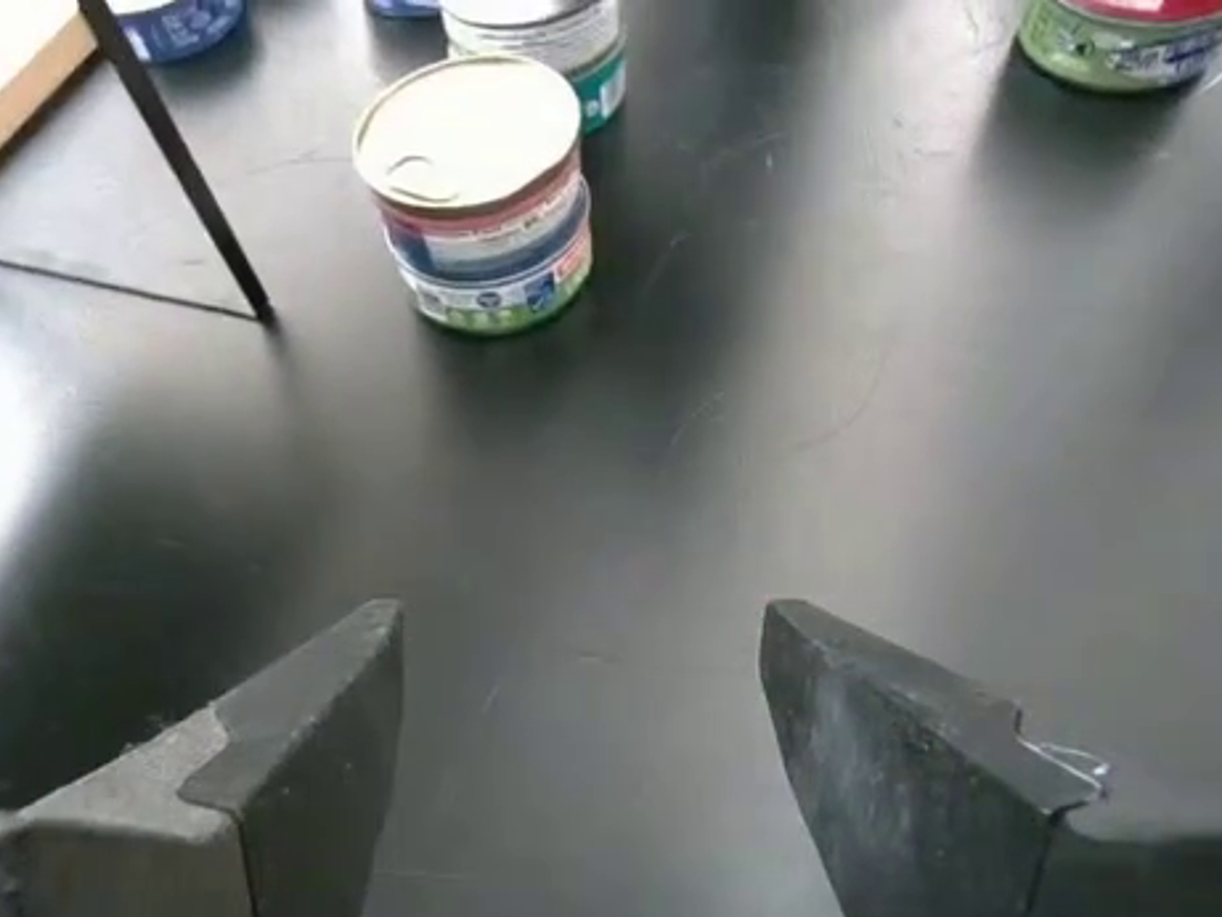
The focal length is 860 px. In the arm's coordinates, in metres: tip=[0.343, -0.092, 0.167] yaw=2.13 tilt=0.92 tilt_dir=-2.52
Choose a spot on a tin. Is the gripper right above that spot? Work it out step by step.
Tin: pixel (1111, 43)
Spot straight below the gripper: (596, 862)
Error right in the picture ≈ 0.242 m
Error up in the picture ≈ 0.316 m
Picture right, in the arm's axes = (cos(yaw), sin(yaw)) = (cos(2.13), sin(2.13)) = (-0.531, 0.848)
Picture up, in the arm's axes = (-sin(yaw), cos(yaw)) = (-0.848, -0.531)
Move = error right × picture right + error up × picture up = 0.242 × (-0.531, 0.848) + 0.316 × (-0.848, -0.531) = (-0.396, 0.037) m
Target = tip + move = (0.343, -0.092) + (-0.396, 0.037) = (-0.053, -0.055) m
Distance to move = √((-0.396)² + 0.037²) = 0.398 m
Lined up (within 0.02 m)? 0.398 ≥ 0.02, so no
